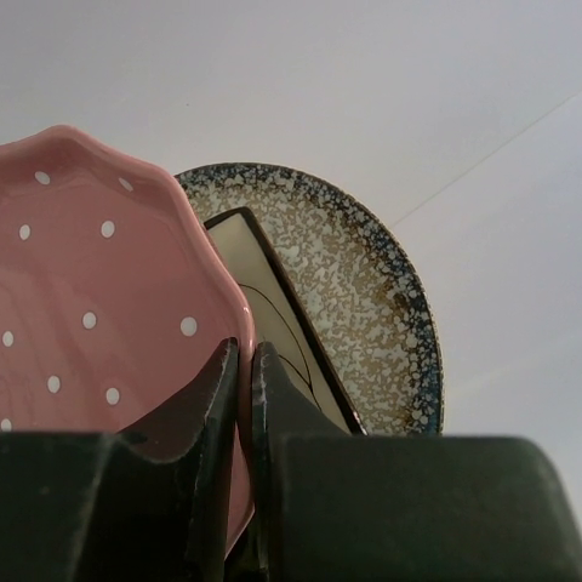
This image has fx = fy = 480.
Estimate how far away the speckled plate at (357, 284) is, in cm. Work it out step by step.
Physical size ≈ 18.7 cm
Opposite edges: (245, 162), (442, 412)
Apparent size = √((442 − 245)² + (412 − 162)²) = 318 px
Distance = focal length × physical size / apparent size = 480 × 18.7 / 318 = 28.2 cm
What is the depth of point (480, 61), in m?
0.452
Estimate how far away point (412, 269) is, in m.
0.251
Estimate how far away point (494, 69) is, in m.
0.470
